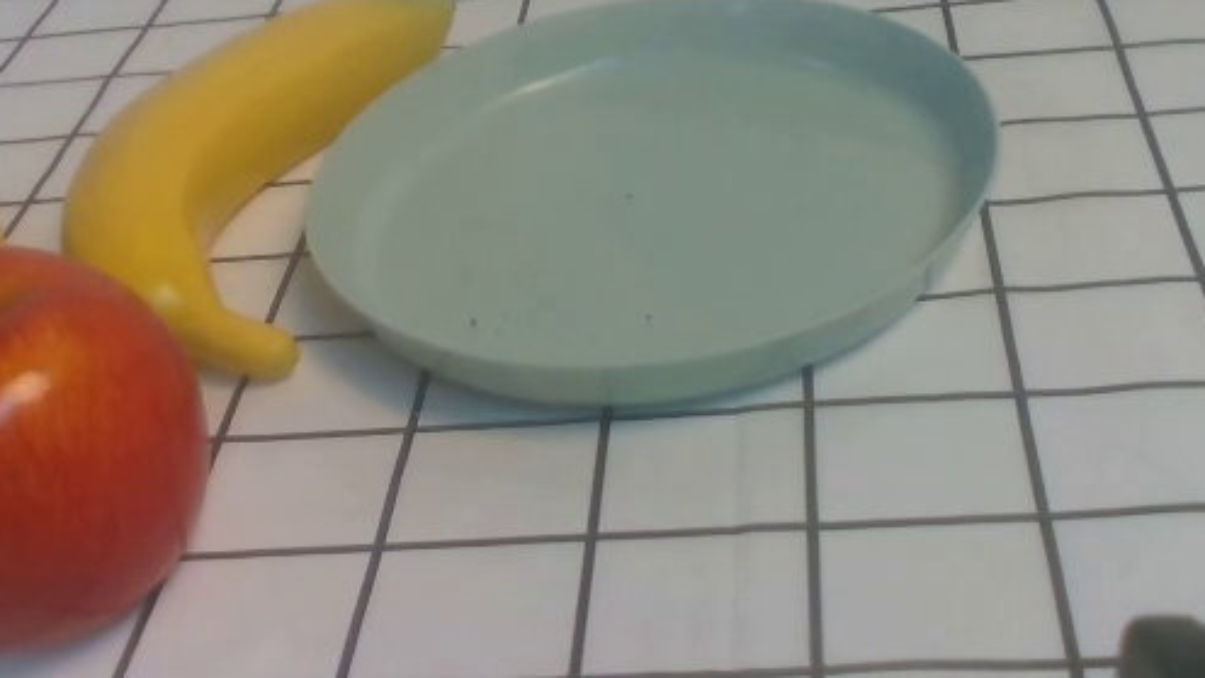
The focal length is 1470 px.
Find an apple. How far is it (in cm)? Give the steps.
Pixel: (49, 407)
Edges: (52, 253), (52, 642)
Size in the image = 642 − 253 = 389 px
Actual size ≈ 8.1 cm
Depth = focal length × actual size / size in the image = 1470 × 8.1 / 389 = 30.6 cm
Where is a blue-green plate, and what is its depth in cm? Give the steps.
Pixel: (676, 195)
Edges: (310, 244), (995, 158)
Size in the image = √((995 − 310)² + (244 − 158)²) = 690 px
Actual size ≈ 18.1 cm
Depth = focal length × actual size / size in the image = 1470 × 18.1 / 690 = 38.6 cm
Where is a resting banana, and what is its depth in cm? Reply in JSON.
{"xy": [253, 108], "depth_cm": 42.7}
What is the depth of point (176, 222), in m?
0.385
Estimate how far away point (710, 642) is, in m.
0.293
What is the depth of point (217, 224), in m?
0.417
